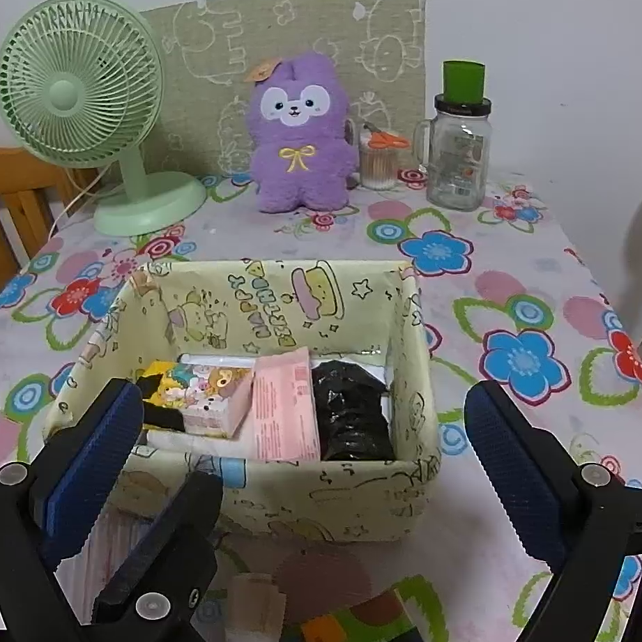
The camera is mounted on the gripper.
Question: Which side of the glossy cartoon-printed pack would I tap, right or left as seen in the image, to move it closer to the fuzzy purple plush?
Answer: left

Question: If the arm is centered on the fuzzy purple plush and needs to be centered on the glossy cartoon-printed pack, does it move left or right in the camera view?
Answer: left

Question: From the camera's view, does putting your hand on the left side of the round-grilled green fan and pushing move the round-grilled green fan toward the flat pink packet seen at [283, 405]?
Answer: yes

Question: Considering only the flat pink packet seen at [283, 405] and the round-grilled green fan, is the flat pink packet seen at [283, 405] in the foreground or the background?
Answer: the foreground

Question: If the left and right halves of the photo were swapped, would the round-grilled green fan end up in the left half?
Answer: no

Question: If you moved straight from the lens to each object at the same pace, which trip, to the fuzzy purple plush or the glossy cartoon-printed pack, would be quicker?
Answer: the glossy cartoon-printed pack

